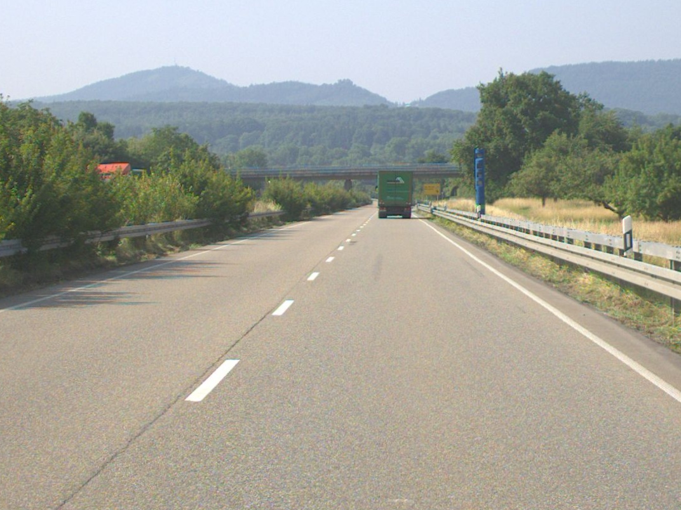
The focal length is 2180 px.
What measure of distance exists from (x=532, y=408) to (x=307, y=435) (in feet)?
8.48

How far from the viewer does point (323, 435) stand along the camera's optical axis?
46.7 ft

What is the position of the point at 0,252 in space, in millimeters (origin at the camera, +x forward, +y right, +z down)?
(37555, -5815, -50)

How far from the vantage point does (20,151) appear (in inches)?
1619

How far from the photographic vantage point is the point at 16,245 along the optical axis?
127 ft

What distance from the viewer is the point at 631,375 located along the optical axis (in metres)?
19.1

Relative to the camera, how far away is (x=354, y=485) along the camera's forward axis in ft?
38.6

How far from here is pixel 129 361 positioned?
20226 mm

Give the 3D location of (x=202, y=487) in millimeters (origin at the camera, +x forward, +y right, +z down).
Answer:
(11645, -734, 1231)

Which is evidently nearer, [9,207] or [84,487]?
[84,487]

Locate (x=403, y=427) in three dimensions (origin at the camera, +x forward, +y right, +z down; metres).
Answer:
(14.71, 0.43, 1.16)

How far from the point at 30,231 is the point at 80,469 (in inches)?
999

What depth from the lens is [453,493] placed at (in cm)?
1143

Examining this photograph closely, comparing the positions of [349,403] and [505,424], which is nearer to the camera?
[505,424]

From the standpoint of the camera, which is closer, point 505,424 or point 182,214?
point 505,424

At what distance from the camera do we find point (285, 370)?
19396 mm

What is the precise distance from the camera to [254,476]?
12052mm

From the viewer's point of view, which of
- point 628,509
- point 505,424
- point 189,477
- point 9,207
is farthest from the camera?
point 9,207

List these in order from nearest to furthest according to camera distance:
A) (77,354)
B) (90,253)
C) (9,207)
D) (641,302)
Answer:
(77,354) < (641,302) < (9,207) < (90,253)

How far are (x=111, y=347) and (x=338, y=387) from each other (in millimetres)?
5135

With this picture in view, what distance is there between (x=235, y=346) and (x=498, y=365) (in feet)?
10.6

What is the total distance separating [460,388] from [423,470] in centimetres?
547

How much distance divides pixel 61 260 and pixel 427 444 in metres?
30.6
